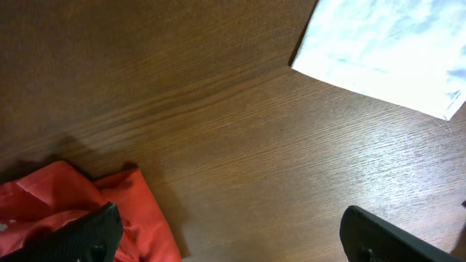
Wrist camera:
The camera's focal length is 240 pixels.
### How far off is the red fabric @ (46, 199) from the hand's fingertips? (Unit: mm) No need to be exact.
283 millimetres

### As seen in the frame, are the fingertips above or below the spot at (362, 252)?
above

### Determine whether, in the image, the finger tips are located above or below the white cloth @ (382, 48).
below

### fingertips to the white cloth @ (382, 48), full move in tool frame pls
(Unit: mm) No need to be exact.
148 millimetres to the right, 49 millimetres up, 171 millimetres forward

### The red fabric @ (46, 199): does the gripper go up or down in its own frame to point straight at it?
down

